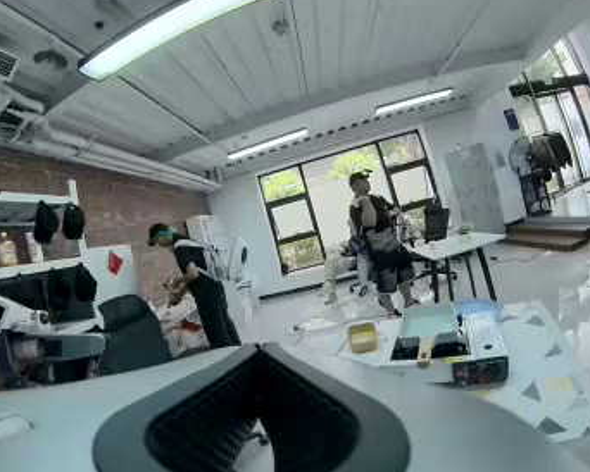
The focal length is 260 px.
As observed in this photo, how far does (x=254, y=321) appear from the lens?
3.940 metres

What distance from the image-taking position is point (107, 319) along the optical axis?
117.2 cm

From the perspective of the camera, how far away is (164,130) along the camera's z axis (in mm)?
2829

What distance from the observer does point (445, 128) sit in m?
4.492

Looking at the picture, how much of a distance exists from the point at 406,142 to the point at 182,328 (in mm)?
4923

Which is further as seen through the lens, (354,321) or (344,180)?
(344,180)

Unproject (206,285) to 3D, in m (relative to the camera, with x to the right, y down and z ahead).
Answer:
(-0.829, 0.471, 2.360)

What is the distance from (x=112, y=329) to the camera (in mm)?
1192

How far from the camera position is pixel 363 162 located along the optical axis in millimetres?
4843

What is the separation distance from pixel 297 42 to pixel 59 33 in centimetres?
188.2

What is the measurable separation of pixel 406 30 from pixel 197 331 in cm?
374.1

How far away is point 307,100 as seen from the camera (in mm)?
3072

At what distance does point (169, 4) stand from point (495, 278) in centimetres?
405.3

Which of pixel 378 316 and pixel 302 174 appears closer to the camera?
pixel 378 316

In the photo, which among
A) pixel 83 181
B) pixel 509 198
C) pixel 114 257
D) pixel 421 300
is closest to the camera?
pixel 114 257

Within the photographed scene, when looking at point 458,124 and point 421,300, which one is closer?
point 421,300

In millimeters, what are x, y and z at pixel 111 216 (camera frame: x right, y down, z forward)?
(-2045, -204, 2508)

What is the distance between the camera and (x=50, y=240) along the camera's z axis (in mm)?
1188

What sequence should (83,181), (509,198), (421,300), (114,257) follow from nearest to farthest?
(114,257) < (83,181) < (421,300) < (509,198)

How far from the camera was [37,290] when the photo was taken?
4.168 feet

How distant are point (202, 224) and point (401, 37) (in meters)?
3.757

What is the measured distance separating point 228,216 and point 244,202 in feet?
1.379

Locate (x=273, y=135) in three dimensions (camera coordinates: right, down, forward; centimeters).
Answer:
(-34.5, -170.0, 420.2)
